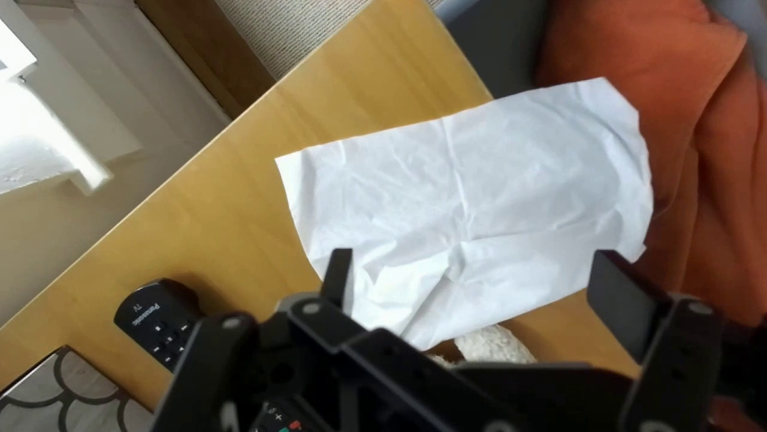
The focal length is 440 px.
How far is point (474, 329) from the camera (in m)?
0.264
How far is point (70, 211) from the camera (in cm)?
58.5
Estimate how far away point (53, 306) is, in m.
0.316
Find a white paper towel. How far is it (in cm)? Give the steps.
Location: (475, 200)
Edge pixels: (311, 262), (650, 175)
Size in pixels = √((650 − 311)² + (262 − 175)²) = 350 px
Real size ≈ 20.2 cm
Distance from the camera = focal length × real size ÷ size in pixels = 440 × 20.2 ÷ 350 = 25.4 cm
